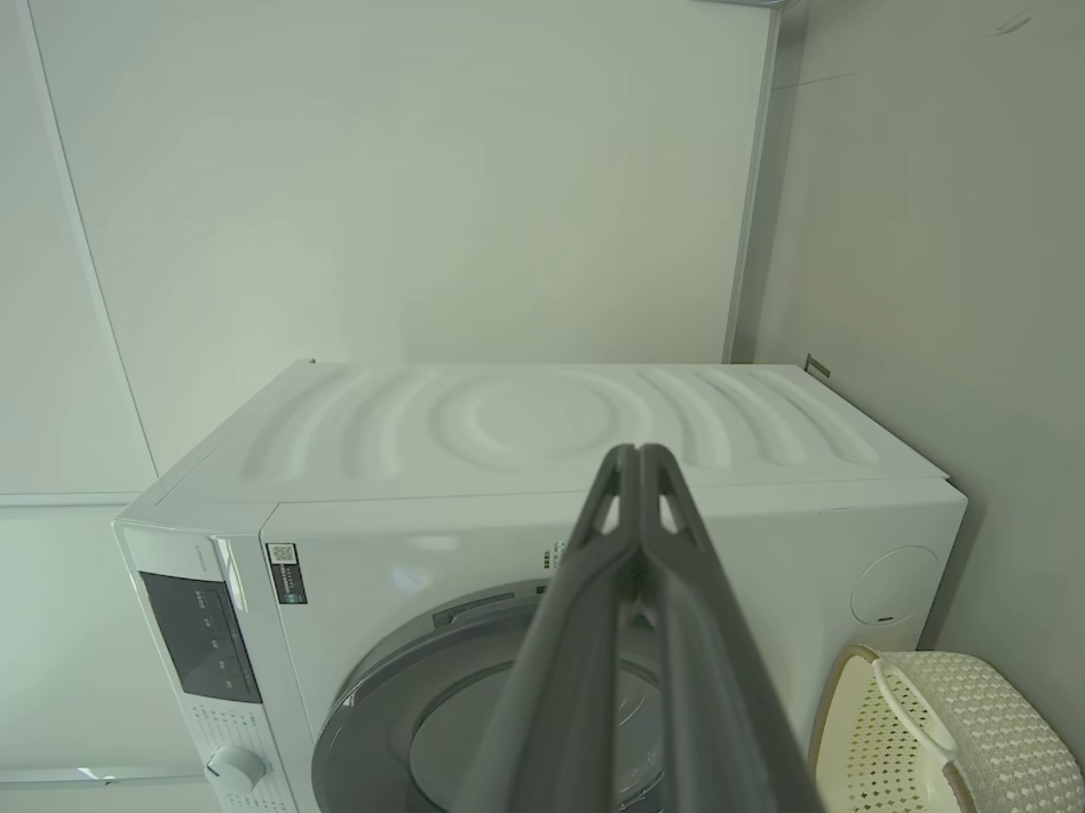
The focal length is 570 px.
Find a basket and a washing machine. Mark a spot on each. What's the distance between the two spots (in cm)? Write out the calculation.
Basket: pixel (988, 750), depth ≈ 45.1 cm
Washing machine: pixel (347, 535), depth ≈ 51.9 cm
Offset in the image plane ≈ 57.5 cm
Depth offset = 51.9 − 45.1 = 6.8 cm
Straight-line distance = √(offset in the image plane² + depth offset²) = √(57.5² + 6.8²) = 57.9 cm
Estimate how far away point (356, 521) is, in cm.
53.5
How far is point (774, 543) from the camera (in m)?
0.55
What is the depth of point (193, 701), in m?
0.62
